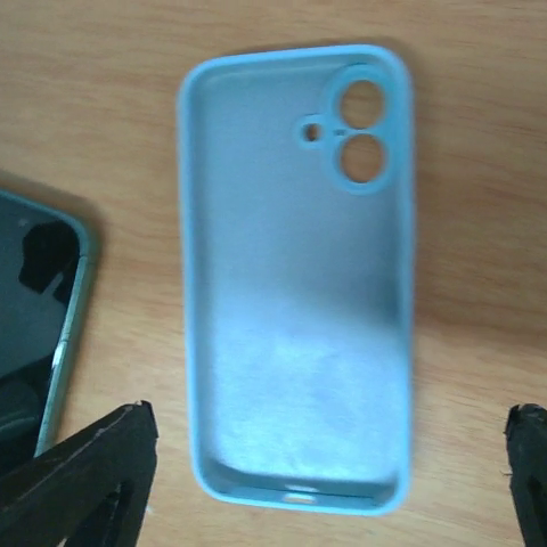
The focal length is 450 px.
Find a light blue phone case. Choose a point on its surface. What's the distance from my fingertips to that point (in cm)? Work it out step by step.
Where the fingertips would meet: at (330, 429), depth ≈ 9.5 cm
Light blue phone case: at (299, 251), depth ≈ 15.5 cm
Forward = object depth - fingertip depth = 15.5 - 9.5 = 6.0 cm
Right of the fingertips ≈ -1.0 cm
Down from the fingertips ≈ -4.0 cm
Total distance = sqrt(forward^2 + right^2 + down^2) = sqrt(6.0^2 + (-1.0)^2 + (-4.0)^2) = 7.3 cm
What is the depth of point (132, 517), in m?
0.089
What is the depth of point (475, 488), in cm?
15.2
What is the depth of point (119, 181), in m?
0.166
